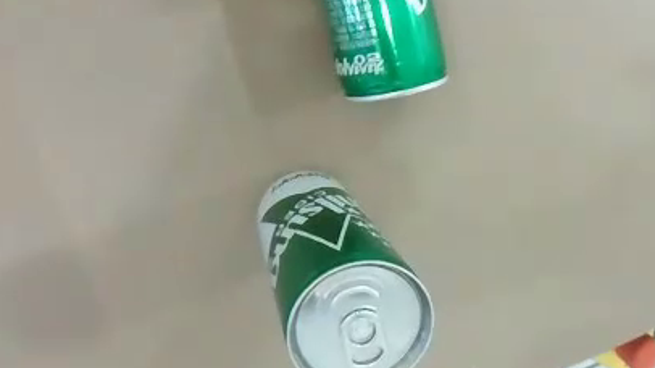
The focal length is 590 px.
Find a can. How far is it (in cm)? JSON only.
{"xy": [357, 307], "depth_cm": 19.1}
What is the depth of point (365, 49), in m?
0.243
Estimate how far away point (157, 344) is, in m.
0.333
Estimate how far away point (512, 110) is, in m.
0.304
